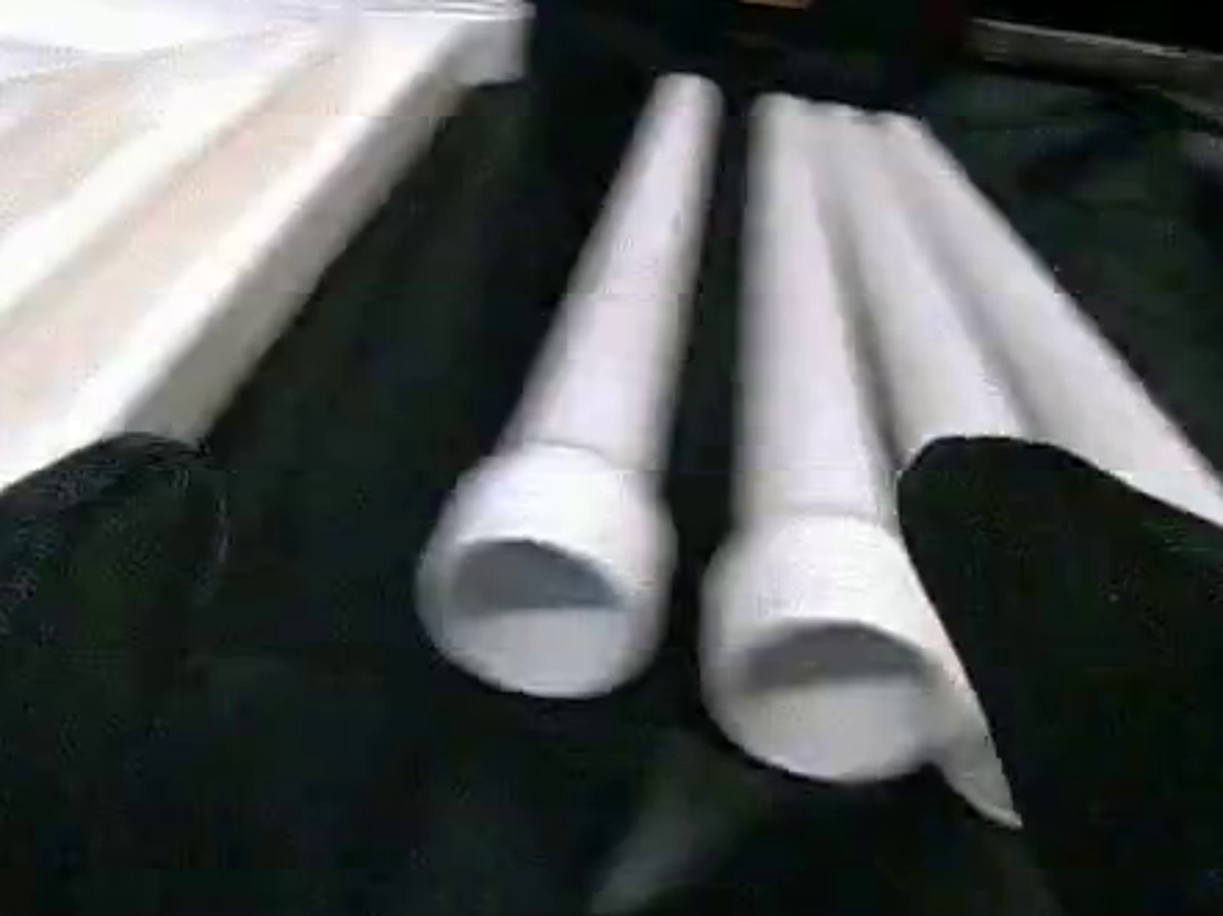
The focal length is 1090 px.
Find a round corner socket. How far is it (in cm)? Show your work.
Location: (549, 560)
Opposite edges: (527, 694), (564, 450)
Apparent span = sqrt((564 - 527)**2 + (694 - 450)**2) = 247 px
Actual span ~ 5.8 cm
Depth = focal length * actual span / apparent span = 1090 * 5.8 / 247 = 25.6 cm
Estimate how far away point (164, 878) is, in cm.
20.8
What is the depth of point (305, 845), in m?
0.216
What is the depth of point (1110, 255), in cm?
46.6
